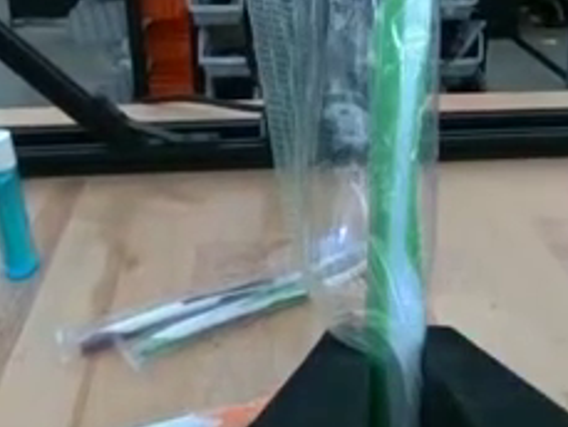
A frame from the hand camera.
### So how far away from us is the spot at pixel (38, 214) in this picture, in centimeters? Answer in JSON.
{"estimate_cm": 59.2}

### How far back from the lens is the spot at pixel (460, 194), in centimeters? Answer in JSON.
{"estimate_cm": 60.6}

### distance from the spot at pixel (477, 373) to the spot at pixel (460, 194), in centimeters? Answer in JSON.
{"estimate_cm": 53.1}

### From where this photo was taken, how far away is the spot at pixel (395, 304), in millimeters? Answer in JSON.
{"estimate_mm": 95}

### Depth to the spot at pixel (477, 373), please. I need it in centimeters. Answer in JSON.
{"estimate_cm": 8.8}

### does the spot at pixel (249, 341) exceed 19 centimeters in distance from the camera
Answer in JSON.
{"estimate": true}

